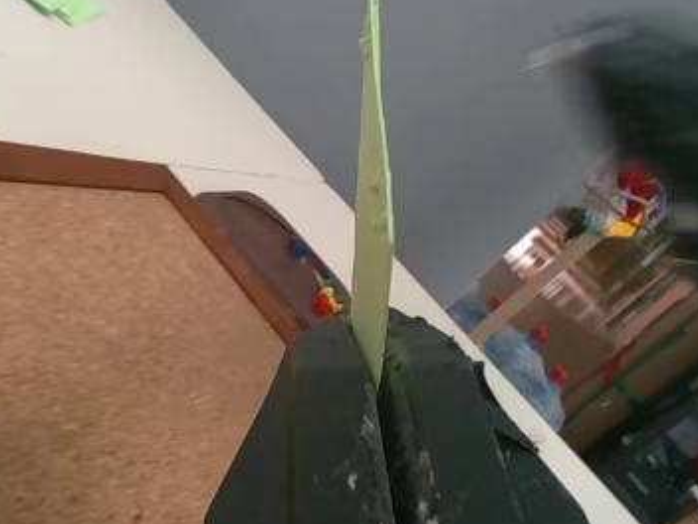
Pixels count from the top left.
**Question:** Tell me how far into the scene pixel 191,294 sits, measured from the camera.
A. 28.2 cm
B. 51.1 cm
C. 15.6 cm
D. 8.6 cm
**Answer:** A

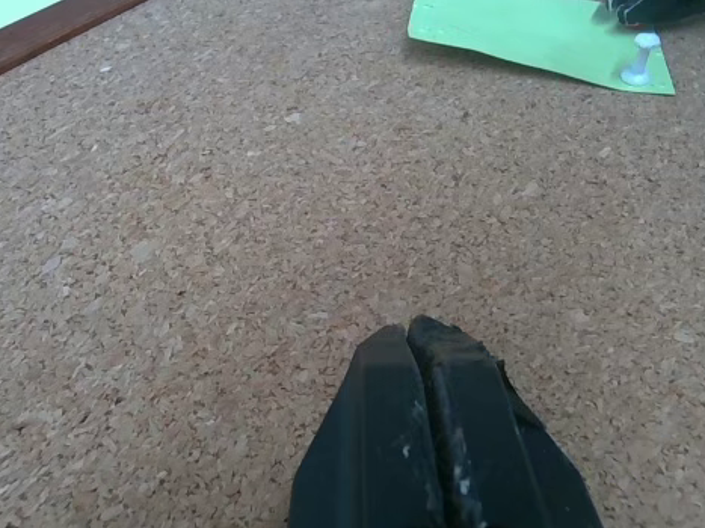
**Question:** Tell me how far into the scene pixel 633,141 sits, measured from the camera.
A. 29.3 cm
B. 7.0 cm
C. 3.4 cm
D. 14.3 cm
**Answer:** D

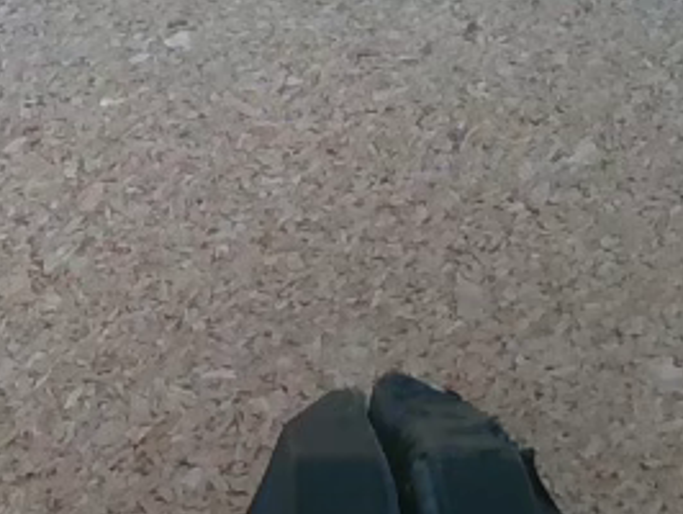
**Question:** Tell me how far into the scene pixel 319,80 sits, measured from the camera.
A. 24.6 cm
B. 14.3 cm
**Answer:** B

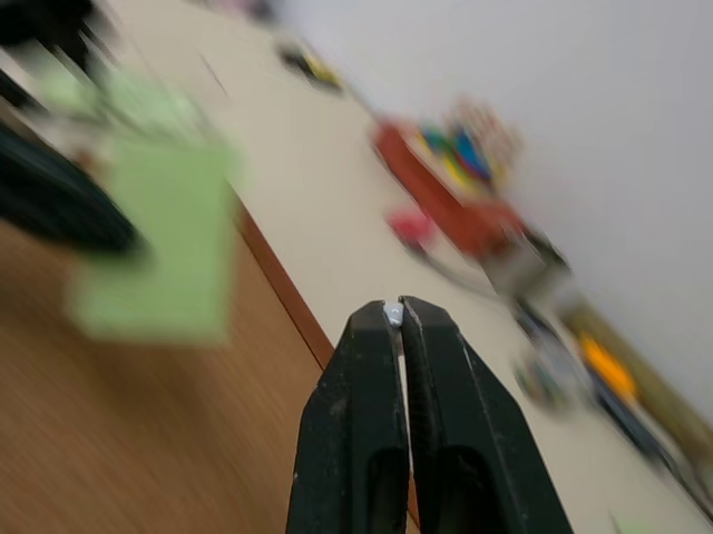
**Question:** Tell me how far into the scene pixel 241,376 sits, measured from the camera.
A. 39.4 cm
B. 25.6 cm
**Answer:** B

